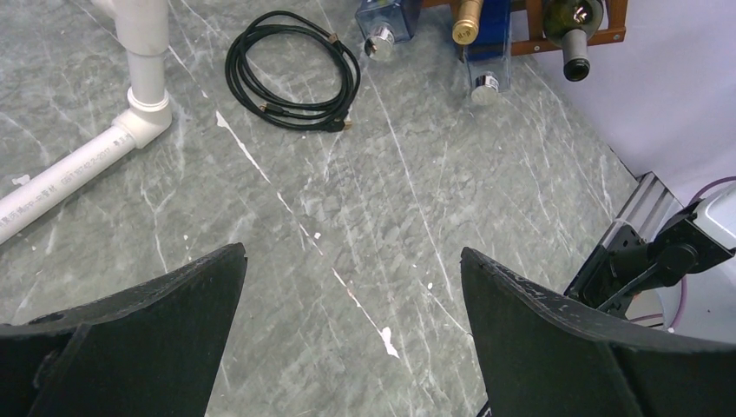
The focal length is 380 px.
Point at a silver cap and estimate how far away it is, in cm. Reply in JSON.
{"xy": [379, 43], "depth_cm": 44.0}
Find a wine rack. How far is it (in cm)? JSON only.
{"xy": [609, 35], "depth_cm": 52.9}
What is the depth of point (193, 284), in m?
0.10
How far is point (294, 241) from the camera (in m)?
0.39
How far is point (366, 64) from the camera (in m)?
0.53
